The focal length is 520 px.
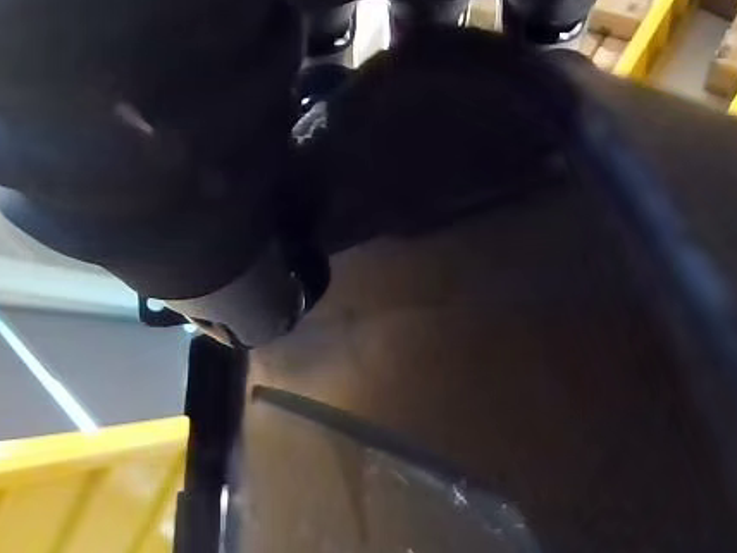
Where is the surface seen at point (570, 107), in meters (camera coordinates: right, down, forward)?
(0.026, -0.022, 0.069)

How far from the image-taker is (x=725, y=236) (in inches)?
2.76

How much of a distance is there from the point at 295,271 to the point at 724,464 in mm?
69

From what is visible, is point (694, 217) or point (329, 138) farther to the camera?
point (329, 138)

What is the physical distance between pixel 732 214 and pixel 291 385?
0.08 meters

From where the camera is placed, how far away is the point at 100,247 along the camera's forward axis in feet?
0.21

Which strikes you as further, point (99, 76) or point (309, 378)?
point (309, 378)

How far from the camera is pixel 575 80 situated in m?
0.07

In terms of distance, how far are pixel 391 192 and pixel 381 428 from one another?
1.66 inches

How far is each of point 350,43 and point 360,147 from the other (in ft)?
0.12

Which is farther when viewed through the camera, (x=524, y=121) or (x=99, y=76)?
(x=524, y=121)

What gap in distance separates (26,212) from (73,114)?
0.02m

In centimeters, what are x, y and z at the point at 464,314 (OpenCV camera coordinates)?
(1.5, 0.6, 8.7)

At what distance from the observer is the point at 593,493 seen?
75mm

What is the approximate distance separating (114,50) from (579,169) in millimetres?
61

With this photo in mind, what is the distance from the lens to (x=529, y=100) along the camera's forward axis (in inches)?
2.85

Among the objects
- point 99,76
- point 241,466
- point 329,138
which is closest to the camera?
point 99,76

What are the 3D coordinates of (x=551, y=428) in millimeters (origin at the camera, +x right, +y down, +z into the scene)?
(26, 22, 78)

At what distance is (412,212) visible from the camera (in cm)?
9.0

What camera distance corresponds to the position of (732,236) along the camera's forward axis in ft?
0.23

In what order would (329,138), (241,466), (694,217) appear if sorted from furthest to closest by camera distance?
(241,466) > (329,138) > (694,217)

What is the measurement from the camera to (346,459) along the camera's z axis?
0.10 m

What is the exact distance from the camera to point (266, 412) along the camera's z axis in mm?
117
